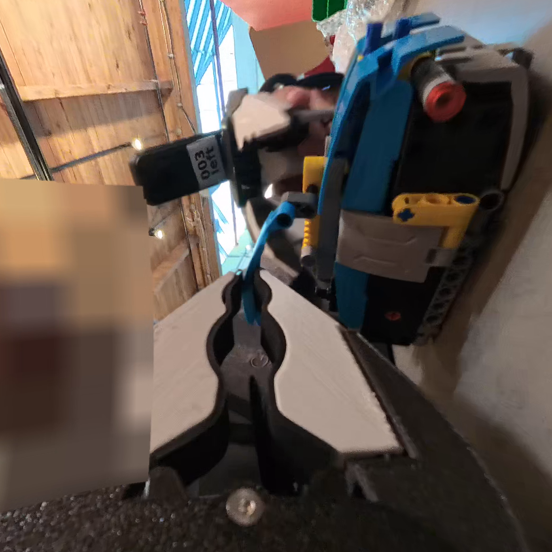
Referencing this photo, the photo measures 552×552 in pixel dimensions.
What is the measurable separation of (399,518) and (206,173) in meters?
0.29

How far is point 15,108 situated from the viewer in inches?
90.63

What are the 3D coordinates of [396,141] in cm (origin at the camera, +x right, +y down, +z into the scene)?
(3.6, -4.0, 10.4)

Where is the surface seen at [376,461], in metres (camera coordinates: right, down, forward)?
(0.019, 0.036, 0.061)

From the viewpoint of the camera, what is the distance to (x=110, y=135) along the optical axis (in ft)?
13.19

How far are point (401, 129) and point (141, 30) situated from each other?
5953mm

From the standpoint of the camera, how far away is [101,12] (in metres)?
3.83

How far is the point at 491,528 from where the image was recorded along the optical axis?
0.05 meters

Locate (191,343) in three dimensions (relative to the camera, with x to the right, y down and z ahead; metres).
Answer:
(-0.024, 0.020, 0.088)

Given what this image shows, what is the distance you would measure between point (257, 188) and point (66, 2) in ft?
15.03

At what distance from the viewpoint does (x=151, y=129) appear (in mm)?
4913

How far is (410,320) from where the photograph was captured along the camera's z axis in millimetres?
146

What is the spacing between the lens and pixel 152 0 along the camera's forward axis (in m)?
4.54

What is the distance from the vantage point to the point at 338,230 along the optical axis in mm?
129

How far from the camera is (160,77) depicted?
4.94m

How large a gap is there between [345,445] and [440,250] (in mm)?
80

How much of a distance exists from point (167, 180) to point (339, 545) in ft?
0.92

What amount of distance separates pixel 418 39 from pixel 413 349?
5.87 inches
